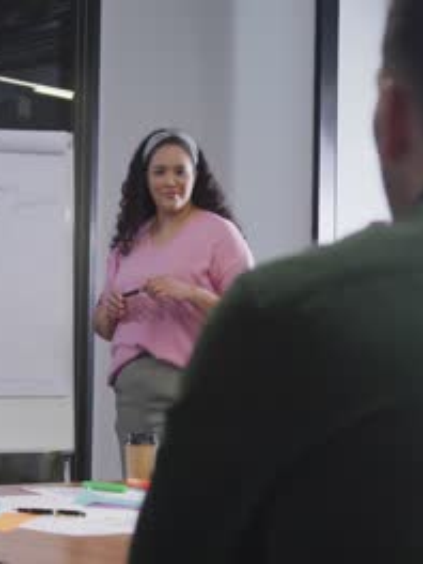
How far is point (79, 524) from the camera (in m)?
1.825
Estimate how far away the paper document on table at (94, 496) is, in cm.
211.9
